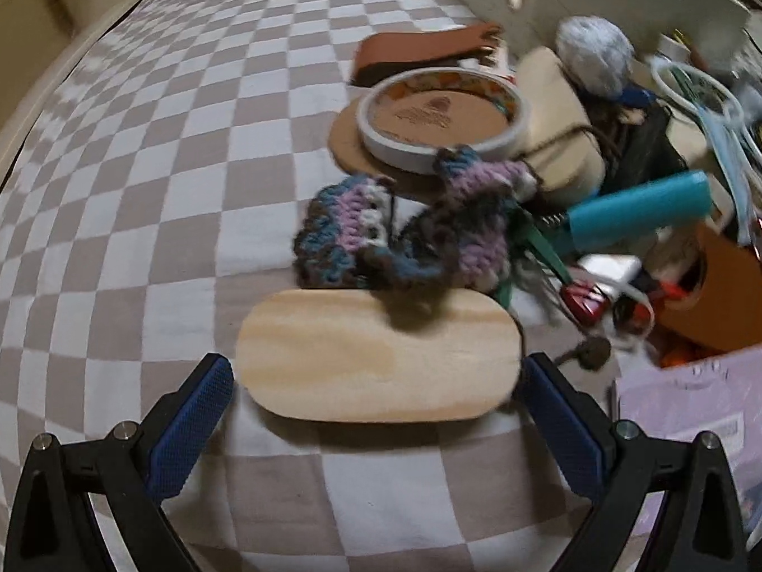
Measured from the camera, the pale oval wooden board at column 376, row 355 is 9cm away.
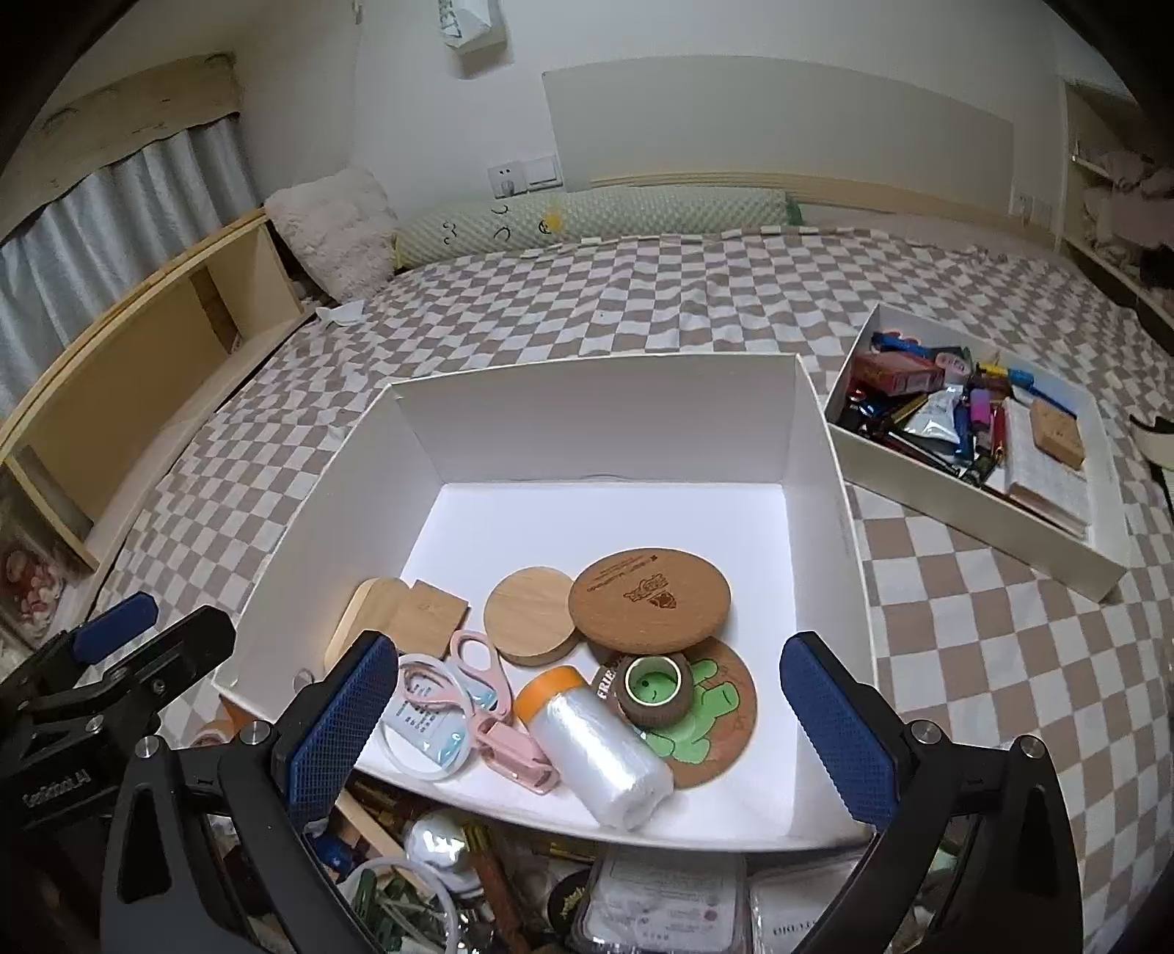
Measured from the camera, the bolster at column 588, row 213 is 79cm away.
